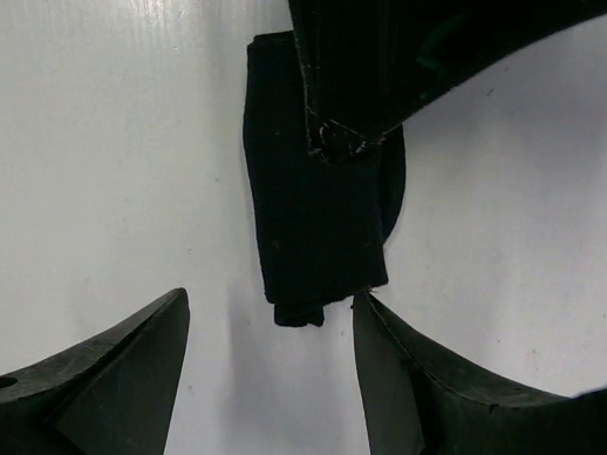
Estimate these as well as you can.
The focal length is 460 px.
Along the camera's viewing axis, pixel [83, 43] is 17.0 centimetres out.
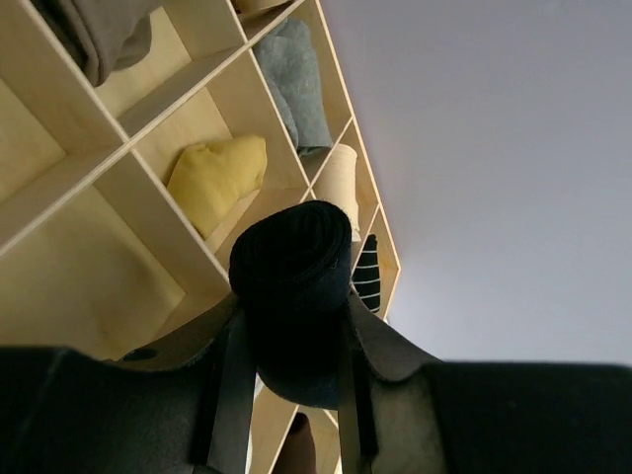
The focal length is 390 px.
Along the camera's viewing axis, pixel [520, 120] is 31.6 centimetres out.
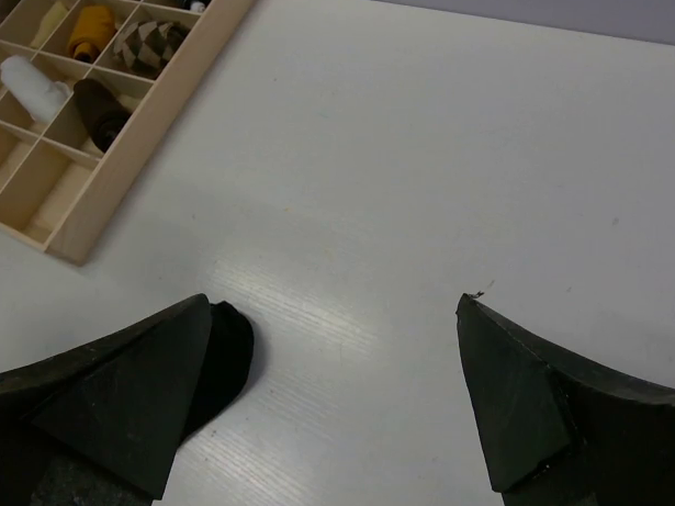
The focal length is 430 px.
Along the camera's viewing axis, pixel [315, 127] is 48.1 centimetres out.
